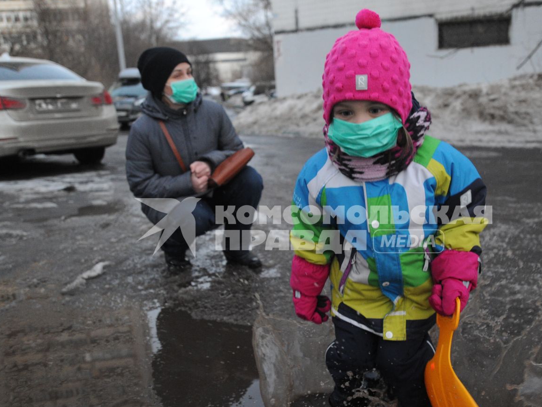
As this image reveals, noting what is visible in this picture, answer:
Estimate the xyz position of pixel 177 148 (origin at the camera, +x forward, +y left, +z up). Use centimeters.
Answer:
(371, 60, 36)

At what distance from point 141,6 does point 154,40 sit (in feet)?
7.90

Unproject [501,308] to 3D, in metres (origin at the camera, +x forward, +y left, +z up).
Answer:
(2.96, -1.27, -0.57)

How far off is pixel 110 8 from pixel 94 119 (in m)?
36.2

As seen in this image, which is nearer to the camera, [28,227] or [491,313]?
[491,313]

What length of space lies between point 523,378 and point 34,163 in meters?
9.18

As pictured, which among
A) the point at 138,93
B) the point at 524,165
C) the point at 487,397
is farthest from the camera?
the point at 138,93

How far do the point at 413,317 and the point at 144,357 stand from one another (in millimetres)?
1506

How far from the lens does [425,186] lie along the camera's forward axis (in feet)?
5.94

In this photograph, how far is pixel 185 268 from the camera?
4.05 m

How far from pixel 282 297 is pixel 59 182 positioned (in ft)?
17.2

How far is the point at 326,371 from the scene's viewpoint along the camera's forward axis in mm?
2480

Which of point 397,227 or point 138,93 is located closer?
point 397,227

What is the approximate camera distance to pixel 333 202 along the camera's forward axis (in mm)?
1909

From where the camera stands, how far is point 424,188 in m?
1.81

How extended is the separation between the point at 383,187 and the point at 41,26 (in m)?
31.0

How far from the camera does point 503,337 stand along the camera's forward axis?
8.72 feet

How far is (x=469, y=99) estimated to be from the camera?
1168 centimetres

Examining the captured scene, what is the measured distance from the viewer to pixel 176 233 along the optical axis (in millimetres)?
3935

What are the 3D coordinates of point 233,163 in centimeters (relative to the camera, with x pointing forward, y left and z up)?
(372, 24, 26)

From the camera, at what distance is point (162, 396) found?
95.3 inches

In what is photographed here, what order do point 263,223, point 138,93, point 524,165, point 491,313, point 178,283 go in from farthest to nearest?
point 138,93 > point 524,165 > point 263,223 > point 178,283 > point 491,313

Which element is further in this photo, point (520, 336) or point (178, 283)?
point (178, 283)
